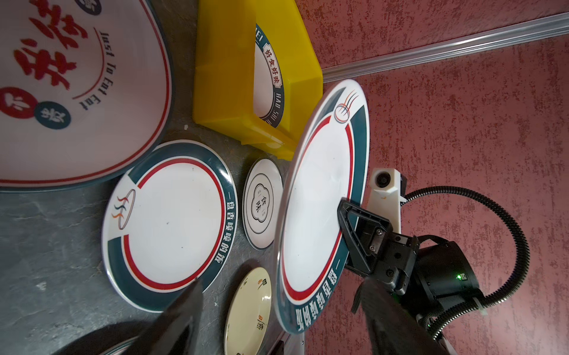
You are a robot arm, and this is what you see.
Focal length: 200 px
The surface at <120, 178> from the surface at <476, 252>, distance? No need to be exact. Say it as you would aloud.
seventy-nine centimetres

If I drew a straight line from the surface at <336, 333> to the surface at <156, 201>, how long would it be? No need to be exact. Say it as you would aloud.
seventy-three centimetres

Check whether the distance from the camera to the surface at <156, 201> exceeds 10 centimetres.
yes

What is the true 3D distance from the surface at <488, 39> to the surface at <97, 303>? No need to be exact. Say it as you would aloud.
ninety-two centimetres

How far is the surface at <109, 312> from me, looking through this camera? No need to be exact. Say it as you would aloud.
eighteen centimetres

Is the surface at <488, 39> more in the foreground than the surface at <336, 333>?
yes

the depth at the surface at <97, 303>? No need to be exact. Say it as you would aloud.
seventeen centimetres

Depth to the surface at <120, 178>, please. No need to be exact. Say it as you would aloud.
seventeen centimetres

